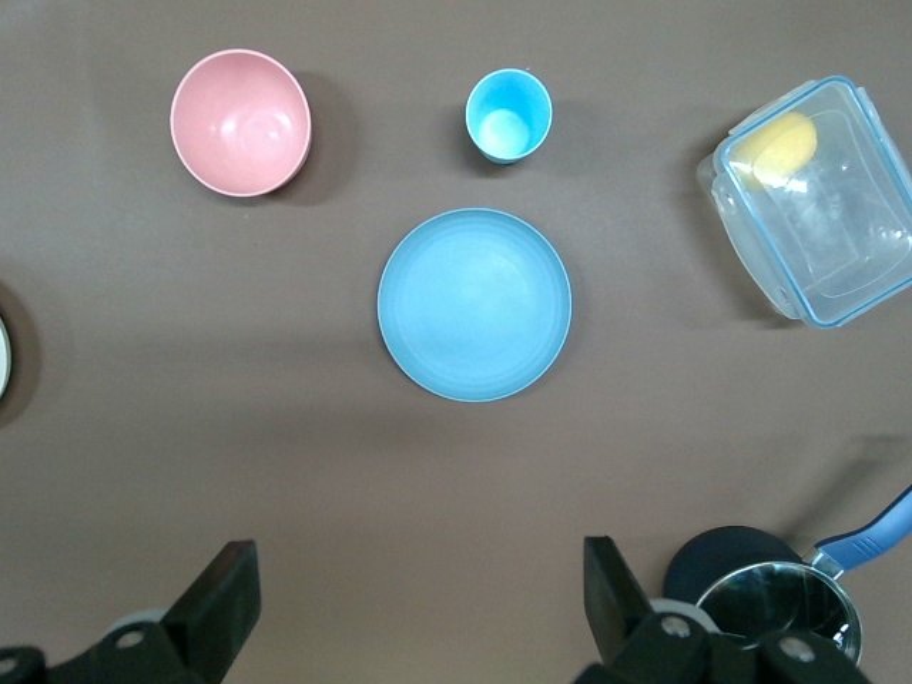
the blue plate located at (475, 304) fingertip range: 43.9cm
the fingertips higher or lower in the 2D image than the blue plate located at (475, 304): lower
